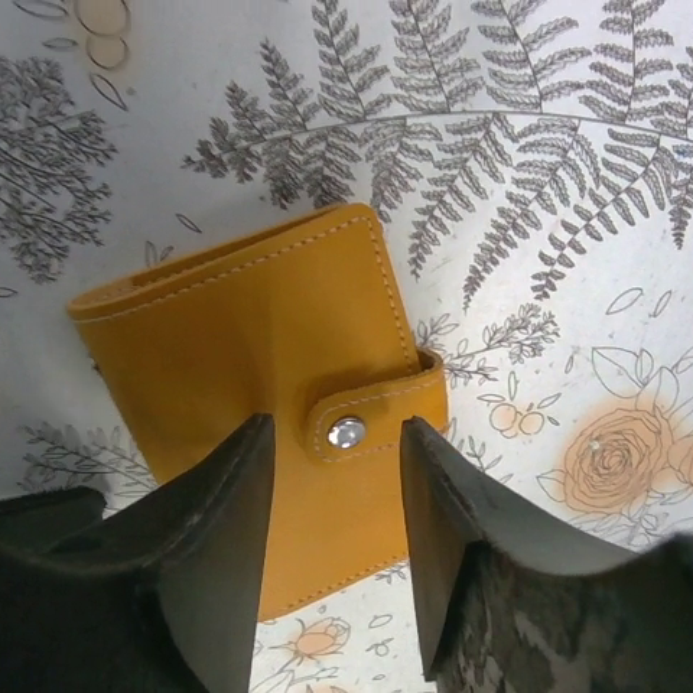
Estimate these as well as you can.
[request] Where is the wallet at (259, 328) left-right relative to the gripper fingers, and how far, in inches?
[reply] 0.7 in left
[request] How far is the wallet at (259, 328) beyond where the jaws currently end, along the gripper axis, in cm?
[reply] 1.6 cm
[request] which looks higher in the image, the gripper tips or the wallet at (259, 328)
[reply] the wallet at (259, 328)
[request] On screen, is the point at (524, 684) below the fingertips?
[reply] yes
